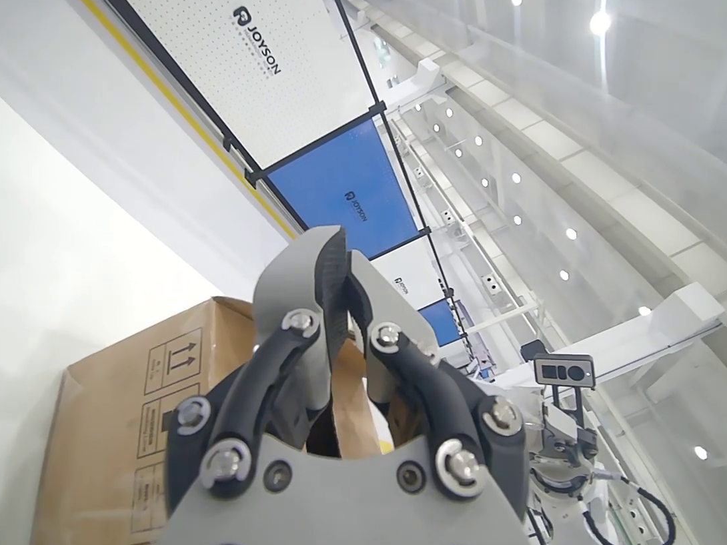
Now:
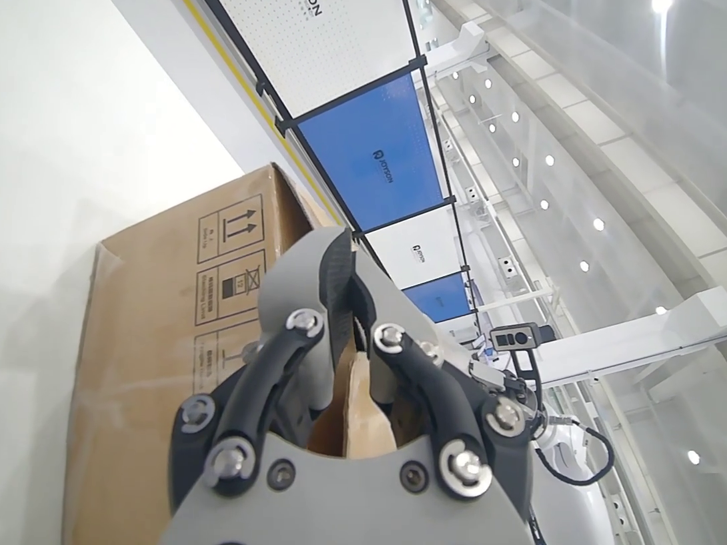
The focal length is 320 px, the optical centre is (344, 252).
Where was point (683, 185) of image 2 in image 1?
[645, 189]
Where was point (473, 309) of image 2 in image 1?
[463, 333]
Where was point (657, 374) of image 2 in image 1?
[651, 374]
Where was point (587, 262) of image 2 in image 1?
[566, 271]
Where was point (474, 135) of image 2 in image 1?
[443, 161]
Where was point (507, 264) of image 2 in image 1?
[490, 281]
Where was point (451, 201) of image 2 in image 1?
[425, 232]
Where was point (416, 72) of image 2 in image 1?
[376, 116]
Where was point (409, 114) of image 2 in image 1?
[375, 151]
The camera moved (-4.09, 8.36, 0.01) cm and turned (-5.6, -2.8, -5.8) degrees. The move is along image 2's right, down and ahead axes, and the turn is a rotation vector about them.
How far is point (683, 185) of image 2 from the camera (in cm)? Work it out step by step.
In image 1: (645, 189)
Lens distortion: too large to triangulate
Depth ≈ 563.9 cm
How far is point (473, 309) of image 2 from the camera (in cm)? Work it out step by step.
In image 1: (463, 333)
Lens distortion: small
Corrected for the turn = (463, 333) rotated by (5.6, 2.8, 5.8) degrees = (471, 314)
Shift in y = 314 − 309 = 5 px, too small to triangulate
Depth ≈ 481.9 cm
